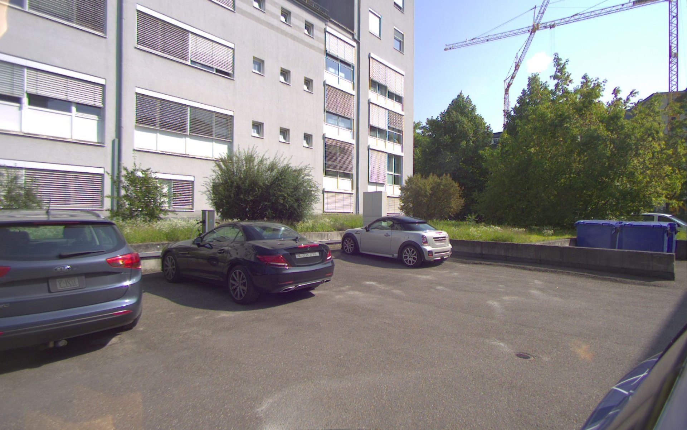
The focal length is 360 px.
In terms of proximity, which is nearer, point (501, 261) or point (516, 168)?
point (501, 261)

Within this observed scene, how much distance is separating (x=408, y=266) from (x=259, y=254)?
531 cm

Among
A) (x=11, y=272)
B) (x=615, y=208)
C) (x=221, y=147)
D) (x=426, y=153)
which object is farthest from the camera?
(x=426, y=153)

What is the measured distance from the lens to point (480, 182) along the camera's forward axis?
34.3 metres

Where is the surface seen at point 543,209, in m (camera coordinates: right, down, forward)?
(9.96, -0.09, 17.28)

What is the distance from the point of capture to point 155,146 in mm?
14160

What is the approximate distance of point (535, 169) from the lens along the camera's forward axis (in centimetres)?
1730

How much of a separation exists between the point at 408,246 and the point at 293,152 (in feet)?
35.8

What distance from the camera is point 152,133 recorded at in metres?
14.1

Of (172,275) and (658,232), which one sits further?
(658,232)

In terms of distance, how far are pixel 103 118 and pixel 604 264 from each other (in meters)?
16.1

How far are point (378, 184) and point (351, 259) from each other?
15.1 metres

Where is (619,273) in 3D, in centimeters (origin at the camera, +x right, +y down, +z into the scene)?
(648, 140, 822)

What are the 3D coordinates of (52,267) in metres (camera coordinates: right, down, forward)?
(-2.74, 0.52, 3.40)

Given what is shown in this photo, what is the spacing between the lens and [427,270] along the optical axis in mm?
9180

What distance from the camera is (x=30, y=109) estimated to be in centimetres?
1131

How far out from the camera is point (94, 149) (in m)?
12.5

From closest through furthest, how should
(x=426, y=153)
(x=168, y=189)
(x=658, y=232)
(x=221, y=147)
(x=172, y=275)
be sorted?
(x=172, y=275) → (x=658, y=232) → (x=168, y=189) → (x=221, y=147) → (x=426, y=153)

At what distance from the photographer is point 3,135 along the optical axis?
35.3 ft

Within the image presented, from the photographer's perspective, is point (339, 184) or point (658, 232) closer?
point (658, 232)

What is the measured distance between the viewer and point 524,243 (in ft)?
33.4

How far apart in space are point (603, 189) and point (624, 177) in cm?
299

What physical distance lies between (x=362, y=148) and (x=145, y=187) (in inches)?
578
